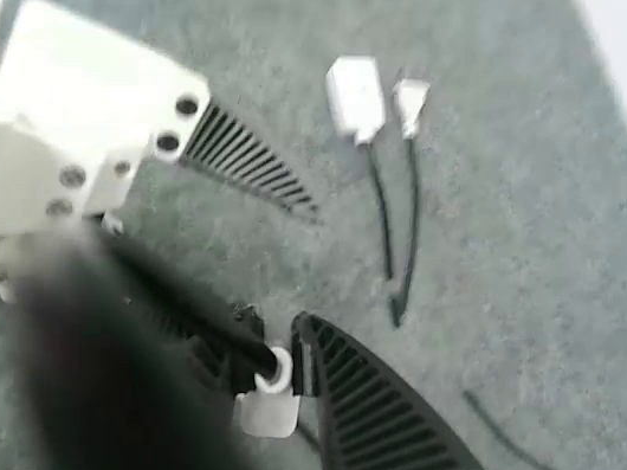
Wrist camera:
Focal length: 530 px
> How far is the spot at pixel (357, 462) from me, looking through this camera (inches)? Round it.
3 in
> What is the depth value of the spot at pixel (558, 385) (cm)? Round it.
40 cm
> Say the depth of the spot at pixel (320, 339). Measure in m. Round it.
0.12 m
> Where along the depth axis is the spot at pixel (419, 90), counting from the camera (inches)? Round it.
15 in
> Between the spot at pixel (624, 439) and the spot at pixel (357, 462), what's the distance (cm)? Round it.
42 cm
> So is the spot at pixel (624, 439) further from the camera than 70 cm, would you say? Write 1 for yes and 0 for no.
0
